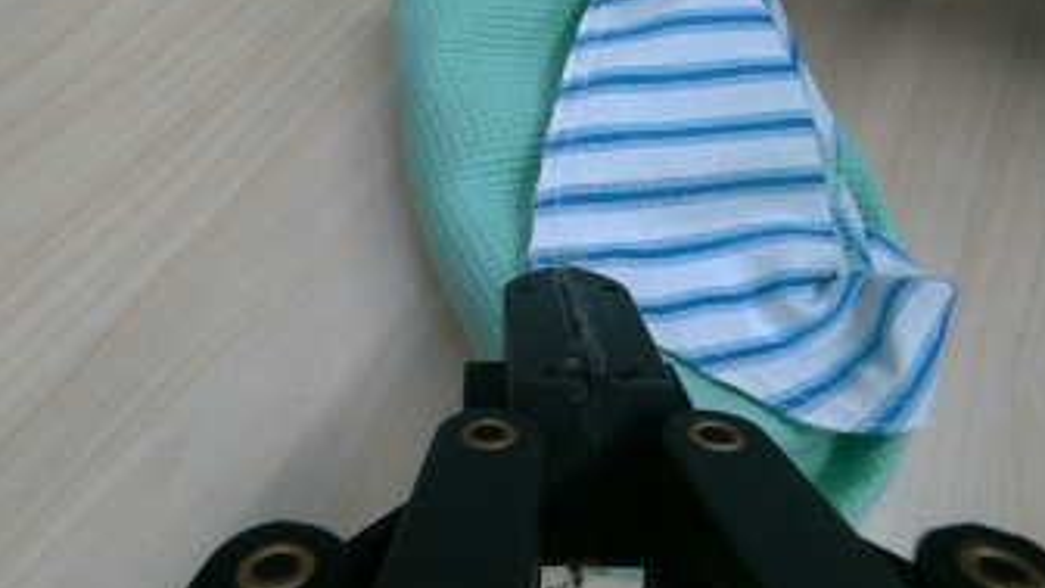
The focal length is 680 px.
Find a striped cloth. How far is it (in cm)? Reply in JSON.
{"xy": [692, 203], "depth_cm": 16.4}
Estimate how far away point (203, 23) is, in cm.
20.5
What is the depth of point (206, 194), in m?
0.177
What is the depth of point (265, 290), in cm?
16.7
